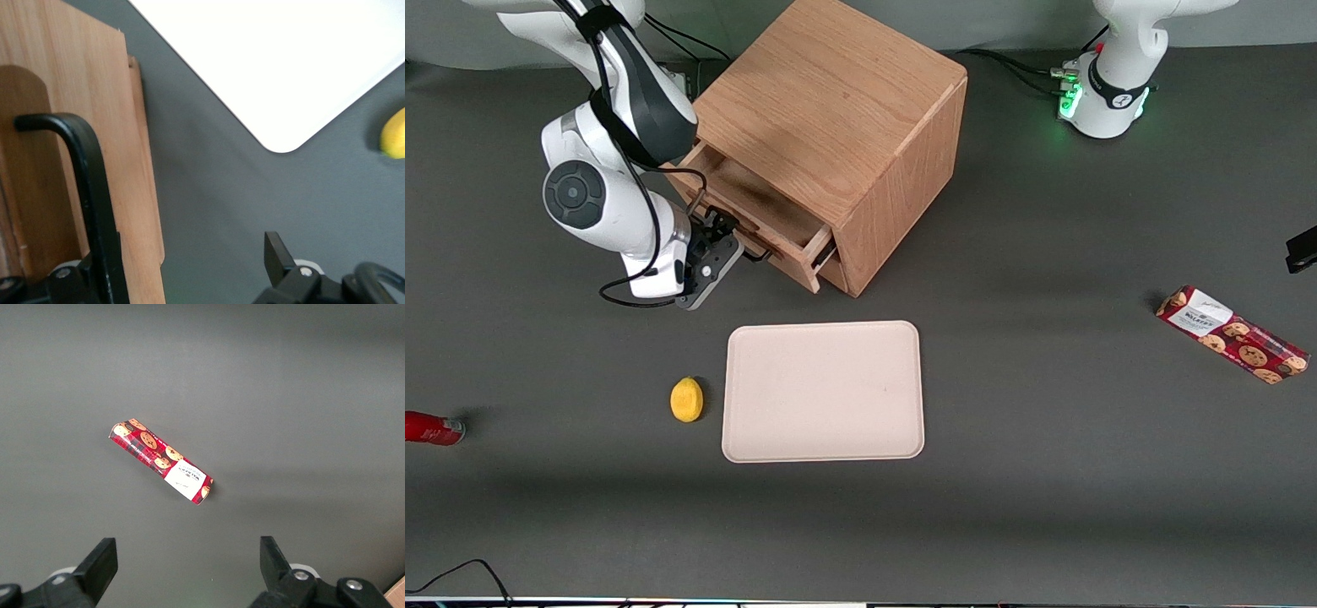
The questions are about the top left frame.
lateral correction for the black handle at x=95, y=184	left
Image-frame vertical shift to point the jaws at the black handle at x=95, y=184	up
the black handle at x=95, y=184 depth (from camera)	108 mm
